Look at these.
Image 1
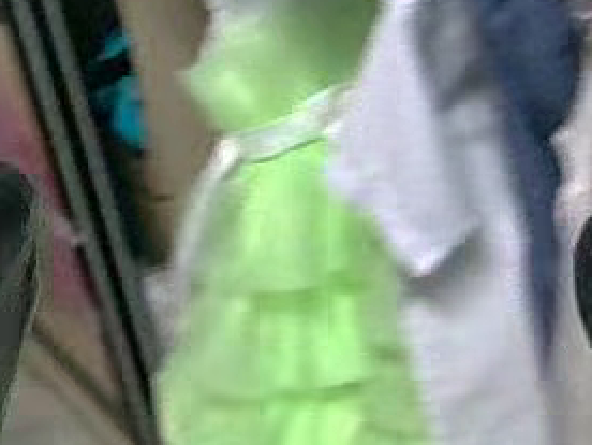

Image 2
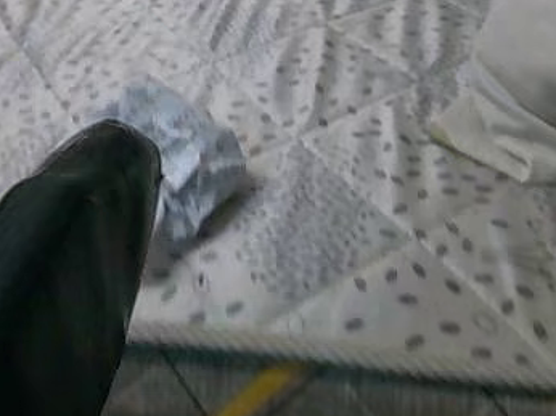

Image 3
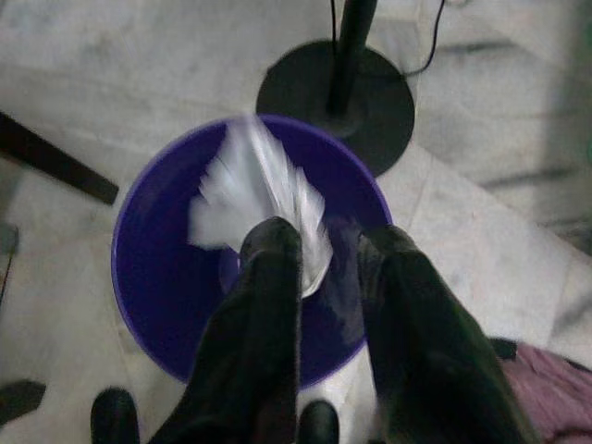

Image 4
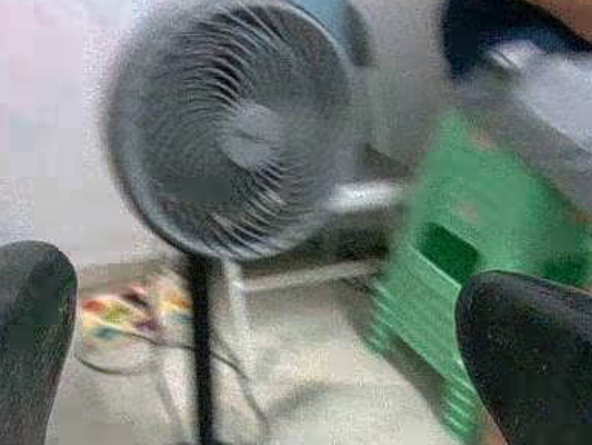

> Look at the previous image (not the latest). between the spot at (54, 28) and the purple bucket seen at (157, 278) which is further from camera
spot at (54, 28)
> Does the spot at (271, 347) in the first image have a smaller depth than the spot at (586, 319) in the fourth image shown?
No
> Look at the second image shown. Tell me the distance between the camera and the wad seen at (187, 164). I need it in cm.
32.7
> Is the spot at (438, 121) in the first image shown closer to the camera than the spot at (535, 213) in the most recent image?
Yes
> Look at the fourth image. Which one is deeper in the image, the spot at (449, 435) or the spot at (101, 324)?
spot at (101, 324)
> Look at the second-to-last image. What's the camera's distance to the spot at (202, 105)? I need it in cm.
68.8
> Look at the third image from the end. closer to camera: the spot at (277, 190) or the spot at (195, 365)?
spot at (195, 365)
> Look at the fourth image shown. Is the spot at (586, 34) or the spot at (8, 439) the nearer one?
spot at (8, 439)
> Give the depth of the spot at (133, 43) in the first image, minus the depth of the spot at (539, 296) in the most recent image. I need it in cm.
87.3
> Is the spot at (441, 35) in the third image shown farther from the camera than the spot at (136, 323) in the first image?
No
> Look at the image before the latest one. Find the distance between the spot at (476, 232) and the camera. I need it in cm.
66.2
